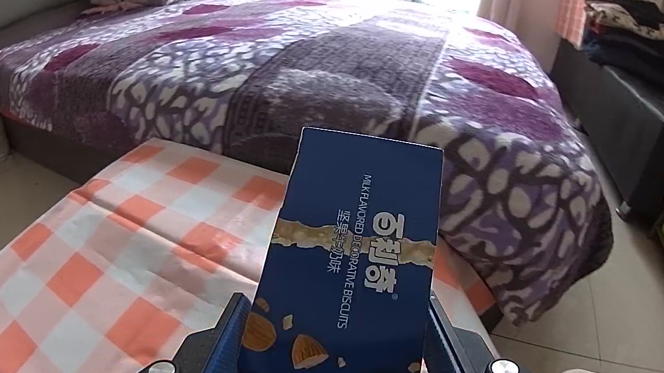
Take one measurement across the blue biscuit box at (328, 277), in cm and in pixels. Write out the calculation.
True size ≈ 5.2 cm
Edges: (264, 267), (429, 294)
Size in the image = √((429 − 264)² + (294 − 267)²) = 167 px
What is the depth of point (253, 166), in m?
0.48
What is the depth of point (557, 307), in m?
0.65
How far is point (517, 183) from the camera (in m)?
0.40
